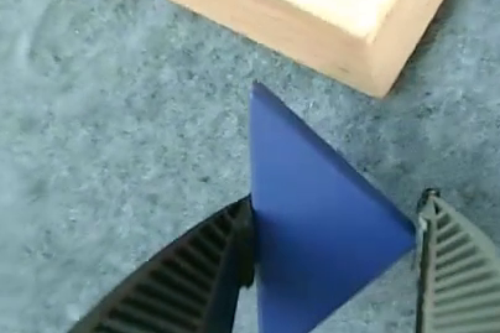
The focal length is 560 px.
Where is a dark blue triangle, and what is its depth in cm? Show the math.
Pixel: (328, 230)
Edges: (257, 224), (404, 216)
Size in the image = √((404 − 257)² + (224 − 216)²) = 147 px
Actual size ≈ 3.2 cm
Distance = focal length × actual size / size in the image = 560 × 3.2 / 147 = 12.2 cm
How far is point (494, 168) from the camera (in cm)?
15.0
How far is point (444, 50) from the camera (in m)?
0.138
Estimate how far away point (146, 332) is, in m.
0.086
